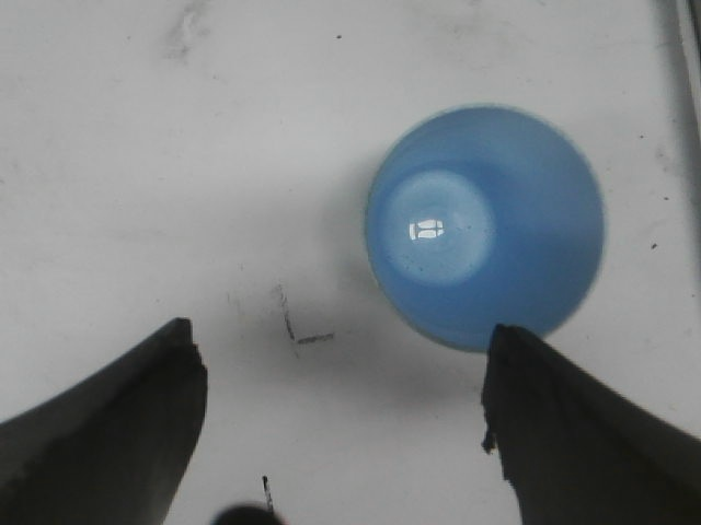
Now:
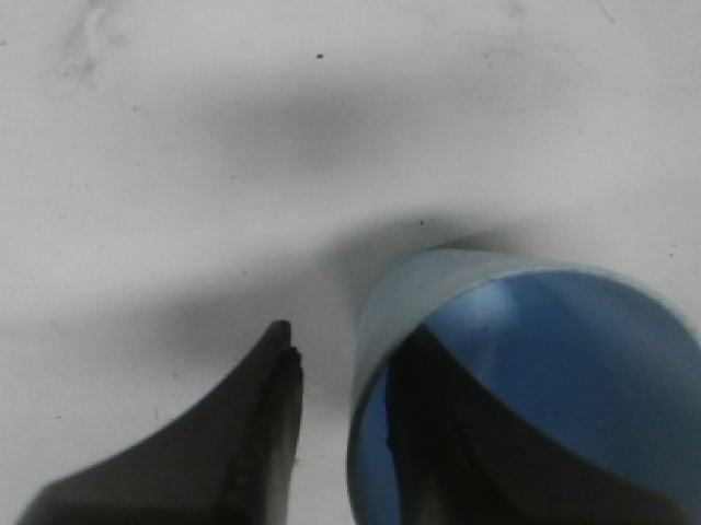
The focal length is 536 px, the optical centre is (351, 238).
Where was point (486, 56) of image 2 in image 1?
[456, 31]
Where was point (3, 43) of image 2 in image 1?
[128, 37]
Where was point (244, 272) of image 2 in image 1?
[290, 189]
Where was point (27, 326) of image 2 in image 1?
[140, 230]
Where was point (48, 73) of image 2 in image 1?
[157, 56]
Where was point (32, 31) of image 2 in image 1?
[147, 29]
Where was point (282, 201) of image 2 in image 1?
[316, 137]
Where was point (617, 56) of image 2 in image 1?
[549, 27]
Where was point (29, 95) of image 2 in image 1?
[144, 71]
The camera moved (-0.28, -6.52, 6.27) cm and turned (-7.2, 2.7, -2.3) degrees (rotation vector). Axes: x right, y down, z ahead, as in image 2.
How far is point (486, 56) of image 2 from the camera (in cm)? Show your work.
Match in image 1: (456, 31)
Lens distortion: small
With the camera's turn undone = (456, 31) rotated by (7.2, -2.7, 2.3) degrees = (445, -44)
Parallax in y = -44 - 56 = -100 px
Pixels from centre = -44 - 238 = -282 px
Depth = (focal length * move down - pixels from centre * move ahead) / parallax = (536 * (-6.52) - (-282) * 6.27) / (-100) = (-3494.72 - (-1768.14)) / (-100) = -1726.58 / (-100) = 17.3 cm
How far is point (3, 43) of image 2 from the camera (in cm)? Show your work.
Match in image 1: (128, 37)
Lens distortion: small
With the camera's turn undone = (128, 37) rotated by (7.2, -2.7, 2.3) degrees = (94, -60)
Parallax in y = -60 - 43 = -103 px
Pixels from centre = -60 - 238 = -298 px
Depth = (focal length * move down - pixels from centre * move ahead) / parallax = (536 * (-6.52) - (-298) * 6.27) / (-103) = (-3494.72 - (-1868.46)) / (-103) = -1626.26 / (-103) = 15.8 cm
